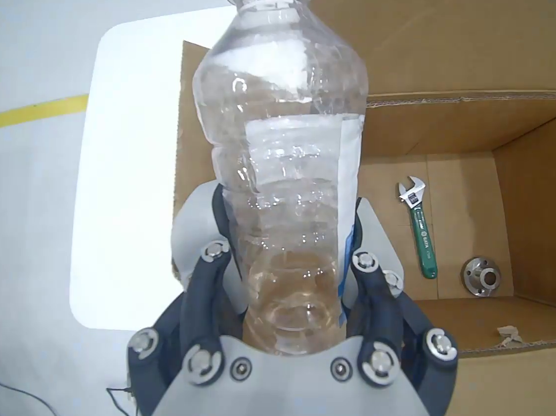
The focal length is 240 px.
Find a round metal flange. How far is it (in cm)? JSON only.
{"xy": [481, 274], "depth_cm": 31.9}
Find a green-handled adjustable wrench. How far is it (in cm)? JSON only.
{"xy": [413, 196], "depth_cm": 34.5}
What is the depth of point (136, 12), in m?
1.198
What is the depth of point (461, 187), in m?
0.355
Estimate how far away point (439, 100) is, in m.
0.220
